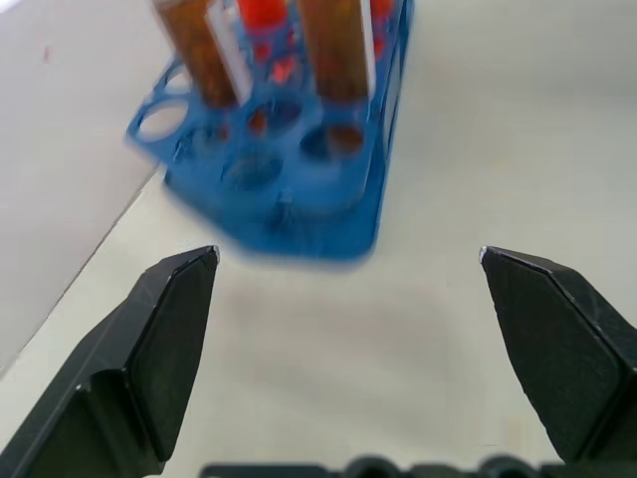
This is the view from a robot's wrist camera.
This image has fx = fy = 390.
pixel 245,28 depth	237 mm
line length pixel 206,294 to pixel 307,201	75 mm
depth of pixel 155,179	255 mm
